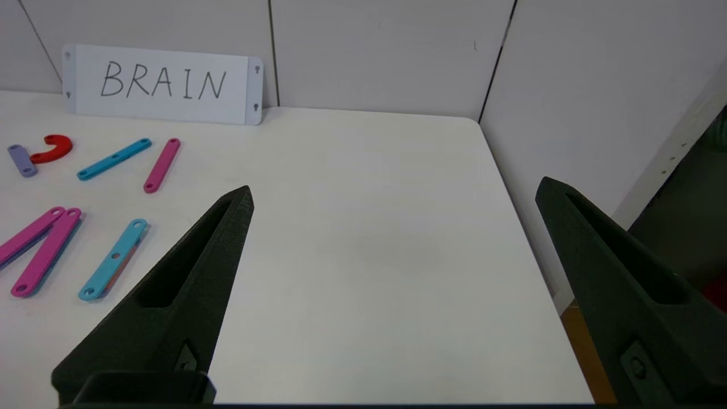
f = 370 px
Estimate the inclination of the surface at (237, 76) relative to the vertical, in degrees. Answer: 39 degrees.
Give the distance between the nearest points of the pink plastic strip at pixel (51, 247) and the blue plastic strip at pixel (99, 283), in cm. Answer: 5cm.
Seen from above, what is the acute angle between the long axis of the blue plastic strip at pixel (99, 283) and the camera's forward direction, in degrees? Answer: 1 degree.
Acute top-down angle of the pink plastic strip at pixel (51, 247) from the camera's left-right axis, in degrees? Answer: 85 degrees.
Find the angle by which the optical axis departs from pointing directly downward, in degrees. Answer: 47 degrees.
